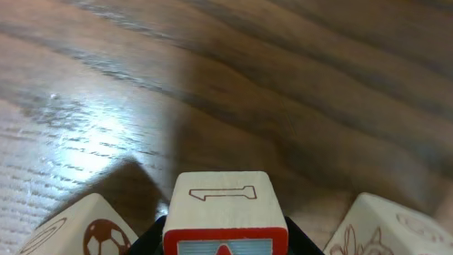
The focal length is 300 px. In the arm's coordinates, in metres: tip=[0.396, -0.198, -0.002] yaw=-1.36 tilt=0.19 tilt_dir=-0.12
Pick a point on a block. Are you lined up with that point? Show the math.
Block: pixel (225, 229)
Going straight down, the gripper lands at: (219, 230)
Error right in the picture ≈ 0.000 m
Error up in the picture ≈ 0.016 m
Picture right, in the arm's axes = (cos(yaw), sin(yaw)) = (cos(-1.36), sin(-1.36)) = (0.209, -0.978)
Picture up, in the arm's axes = (-sin(yaw), cos(yaw)) = (0.978, 0.209)
Move = error right × picture right + error up × picture up = 0.000 × (0.209, -0.978) + 0.016 × (0.978, 0.209) = (0.016, 0.003) m
Target = tip + move = (0.396, -0.198) + (0.016, 0.003) = (0.412, -0.195) m
Distance to move = √(0.016² + 0.003²) = 0.016 m
Lined up (within 0.02 m)? 0.016 < 0.02, so yes
